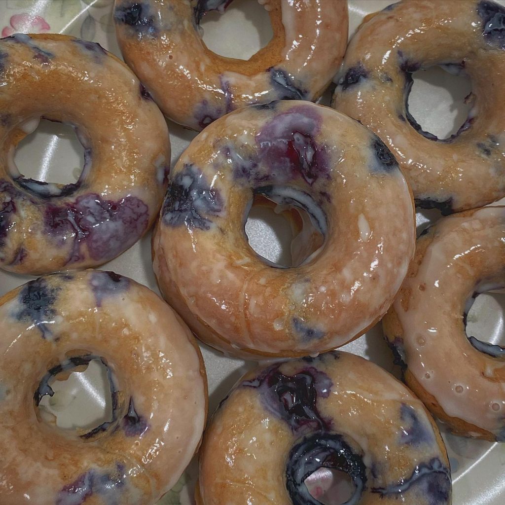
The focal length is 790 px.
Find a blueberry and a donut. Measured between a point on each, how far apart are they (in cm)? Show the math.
Blueberry: pixel (353, 76), depth ~ 27.5 cm
Donut: pixel (302, 183), depth ~ 24.5 cm
Offset in the image plane ~ 4.4 cm
Depth offset = 27.5 - 24.5 = 3.0 cm
Distance = sqrt(offset in the image plane**2 + depth offset**2) = sqrt(4.4**2 + 3.0**2) = 5.3 cm
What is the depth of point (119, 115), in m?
0.260
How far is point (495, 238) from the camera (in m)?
0.264
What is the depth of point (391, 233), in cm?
23.2
